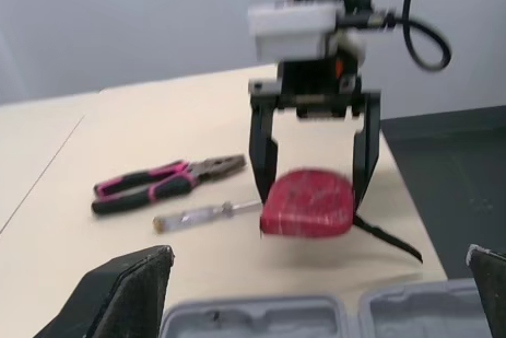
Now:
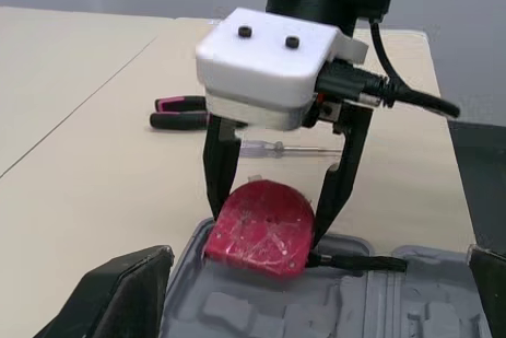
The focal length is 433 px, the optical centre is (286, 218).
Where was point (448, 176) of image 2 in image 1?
[398, 198]
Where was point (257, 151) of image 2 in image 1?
[206, 218]
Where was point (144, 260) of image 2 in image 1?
on the gripper
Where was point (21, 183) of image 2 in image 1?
out of view
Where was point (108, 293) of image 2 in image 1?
on the gripper
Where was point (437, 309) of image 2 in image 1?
out of view
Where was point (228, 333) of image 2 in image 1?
out of view
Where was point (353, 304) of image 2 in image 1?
out of view
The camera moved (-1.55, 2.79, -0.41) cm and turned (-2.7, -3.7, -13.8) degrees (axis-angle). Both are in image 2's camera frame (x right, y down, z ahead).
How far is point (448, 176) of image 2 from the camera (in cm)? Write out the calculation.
Same point in image 1: (398, 198)
Lens distortion: small
Corrected for the turn = (398, 198) rotated by (2.7, 3.7, 13.8) degrees = (432, 208)
Parallax in y = 208 - 176 = 32 px
Pixels from centre = 208 - 218 = -10 px
Depth = (focal length × move down - pixels from centre × move ahead) / parallax = (433 × 2.79 - (-10) × (-0.41)) / 32 = (1208.07 - 4.1) / 32 = 1203.97 / 32 = 37.6 cm
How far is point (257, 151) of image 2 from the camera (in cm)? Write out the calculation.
Same point in image 1: (206, 218)
Lens distortion: small
Corrected for the turn = (206, 218) rotated by (2.7, 3.7, 13.8) degrees = (239, 182)
Parallax in y = 182 - 151 = 31 px
Pixels from centre = 182 - 218 = -36 px
Depth = (focal length × move down - pixels from centre × move ahead) / parallax = (433 × 2.79 - (-36) × (-0.41)) / 31 = (1208.07 - 14.76) / 31 = 1193.31 / 31 = 38.5 cm
